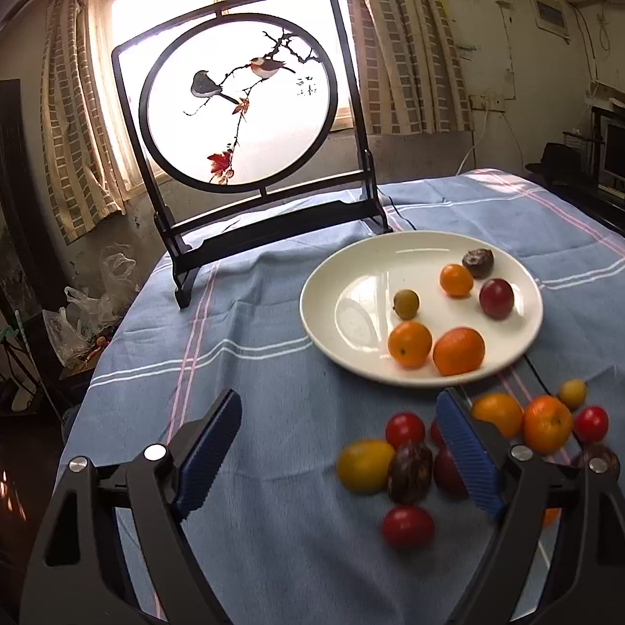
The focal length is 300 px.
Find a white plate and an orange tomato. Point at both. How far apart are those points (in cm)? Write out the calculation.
White plate: pixel (346, 300), depth ≈ 34.0 cm
Orange tomato: pixel (410, 341), depth ≈ 23.5 cm
Offset across the image ≈ 6.2 cm
Depth offset = 34.0 - 23.5 = 10.5 cm
Distance = sqrt(offset across the image^2 + depth offset^2) = sqrt(6.2^2 + 10.5^2) = 12.2 cm
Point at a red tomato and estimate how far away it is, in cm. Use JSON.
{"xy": [407, 526], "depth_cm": 13.5}
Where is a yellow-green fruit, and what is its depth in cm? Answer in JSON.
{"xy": [365, 461], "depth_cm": 16.8}
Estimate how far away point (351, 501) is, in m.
0.173
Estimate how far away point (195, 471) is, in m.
0.068
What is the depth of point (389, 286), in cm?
35.0
